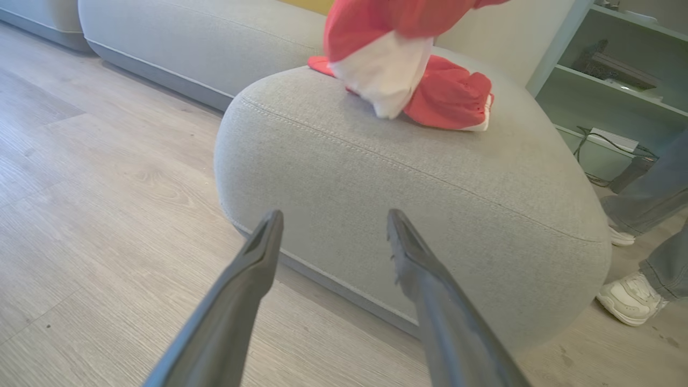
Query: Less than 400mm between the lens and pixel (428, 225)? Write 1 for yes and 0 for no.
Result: 1
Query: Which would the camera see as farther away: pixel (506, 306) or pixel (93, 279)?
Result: My answer is pixel (93, 279).
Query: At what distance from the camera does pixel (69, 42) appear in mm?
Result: Approximately 1155mm.
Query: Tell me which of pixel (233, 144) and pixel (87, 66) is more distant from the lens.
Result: Pixel (87, 66) is further away.
